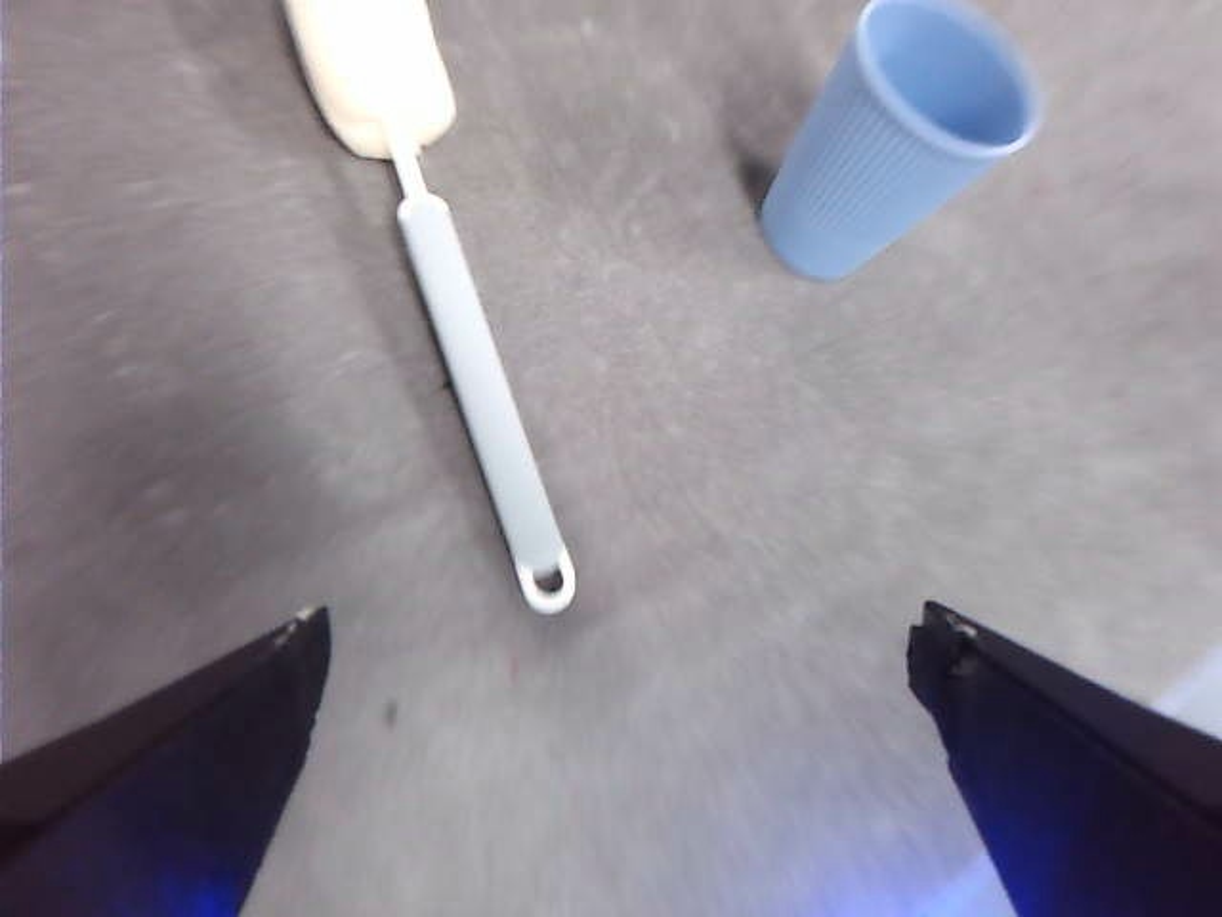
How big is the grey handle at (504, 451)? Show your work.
True size ≈ 16.7 cm
Edges: (418, 197), (558, 609)
Size in the image = √((558 - 418)² + (609 - 197)²) = 435 px
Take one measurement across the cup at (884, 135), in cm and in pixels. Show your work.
True size ≈ 6.9 cm
Edges: (834, 68), (936, 206)
Size in the image = √((936 - 834)² + (206 - 68)²) = 172 px
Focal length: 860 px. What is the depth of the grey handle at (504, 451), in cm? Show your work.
Distance from the camera = focal length · true size / size in the image = 860 · 16.7 / 435 = 33.0 cm
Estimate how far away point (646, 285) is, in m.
0.39
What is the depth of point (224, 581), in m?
0.28
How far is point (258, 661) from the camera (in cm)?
11.0
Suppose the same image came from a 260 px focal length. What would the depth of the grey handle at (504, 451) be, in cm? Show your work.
Distance from the camera = focal length · true size / size in the image = 260 · 16.7 / 435 = 10.0 cm
